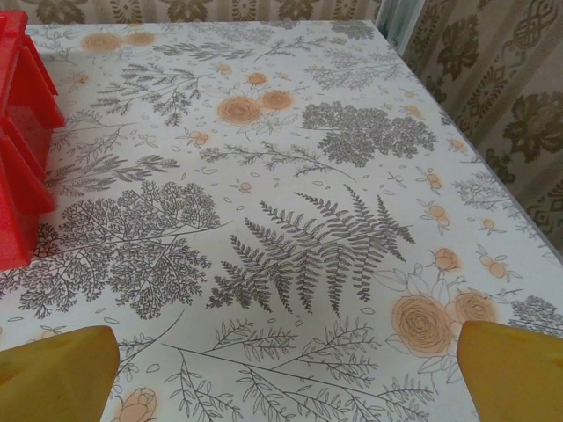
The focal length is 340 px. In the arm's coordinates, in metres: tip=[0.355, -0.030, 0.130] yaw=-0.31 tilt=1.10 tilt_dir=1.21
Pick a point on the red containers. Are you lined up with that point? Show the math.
Red containers: pixel (18, 175)
Where the gripper would land, going straight down: (266, 408)
Gap right in the image ~ -0.147 m
Gap up in the image ~ 0.107 m
Image right, in the arm's axes = (cos(yaw), sin(yaw)) = (cos(-0.31), sin(-0.31)) = (0.952, -0.305)
Image up, in the arm's axes = (-sin(yaw), cos(yaw)) = (0.305, 0.952)
Move = gap right * image right + gap up * image up = -0.147 * (0.952, -0.305) + 0.107 * (0.305, 0.952) = (-0.107, 0.147) m
New position = tip + move = (0.355, -0.030) + (-0.107, 0.147) = (0.248, 0.117) m
Distance to move = sqrt((-0.107)**2 + 0.147**2) = 0.182 m
Lined up (within 0.02 m)? 0.182 >= 0.02, so no
